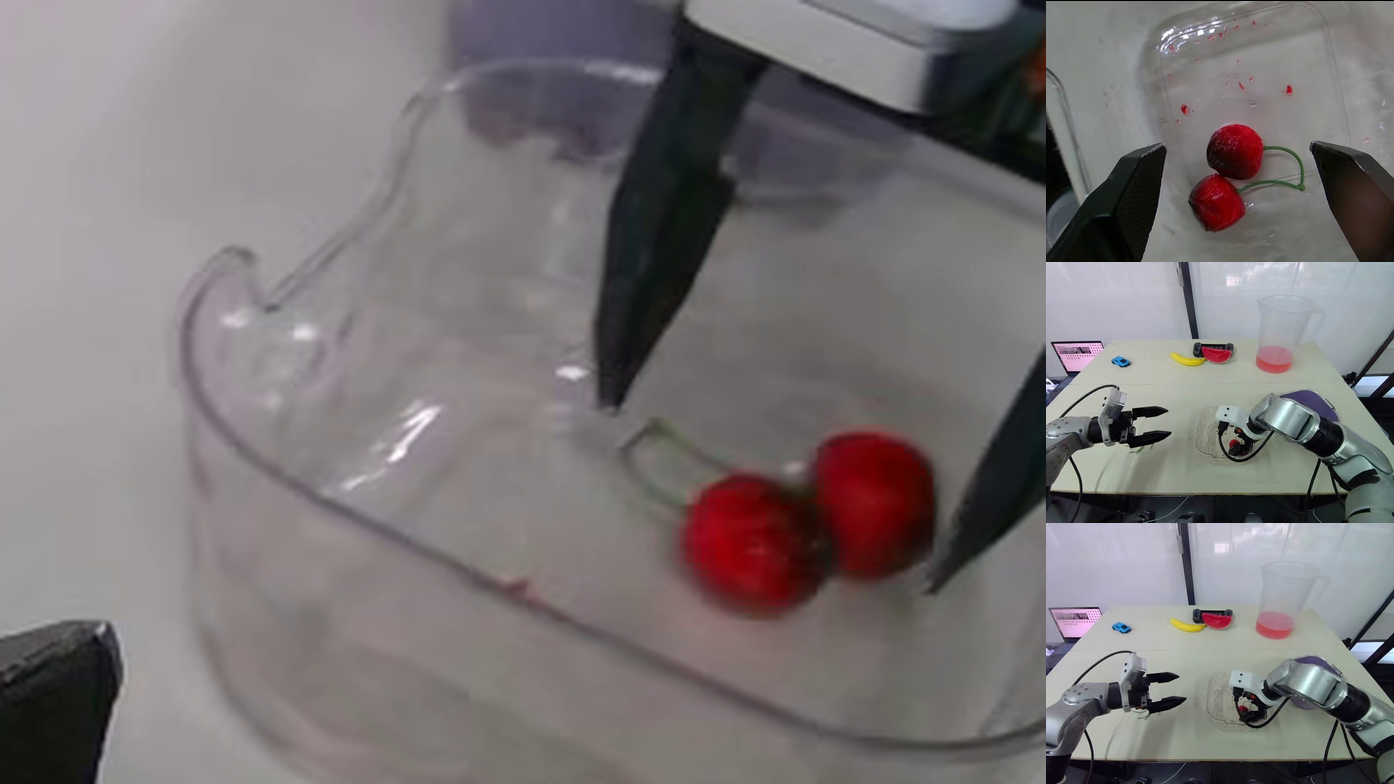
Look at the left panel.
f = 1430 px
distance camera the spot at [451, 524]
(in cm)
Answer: roughly 29.6 centimeters
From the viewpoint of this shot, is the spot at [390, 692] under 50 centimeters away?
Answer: yep
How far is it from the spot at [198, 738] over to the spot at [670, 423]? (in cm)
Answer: roughly 14.1 centimeters
